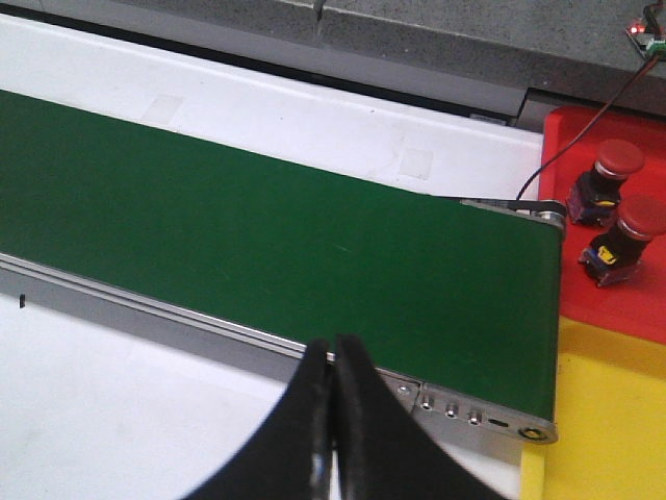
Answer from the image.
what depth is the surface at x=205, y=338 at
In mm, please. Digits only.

379

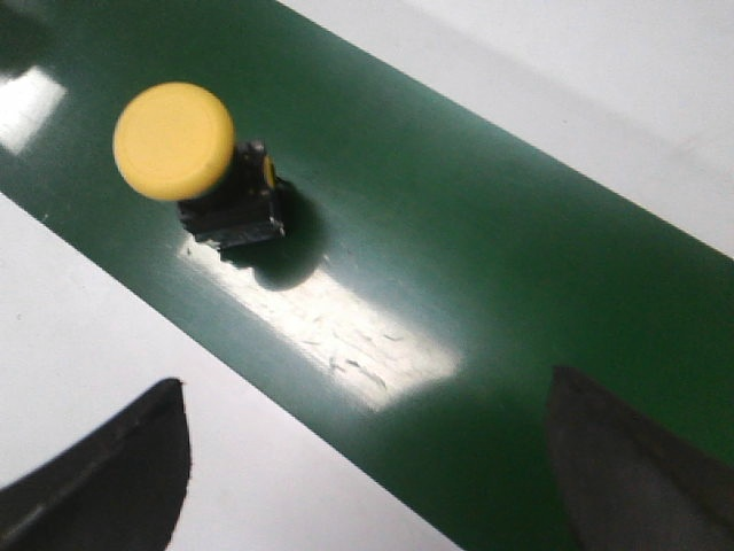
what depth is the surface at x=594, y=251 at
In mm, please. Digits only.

224

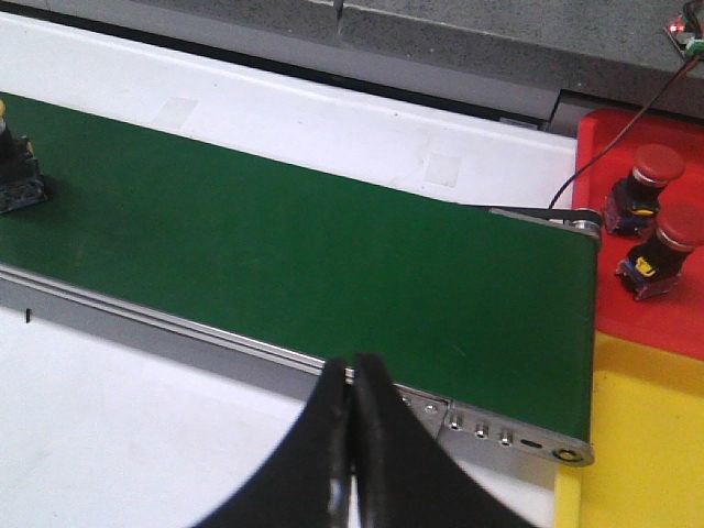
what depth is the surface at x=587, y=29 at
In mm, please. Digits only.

497

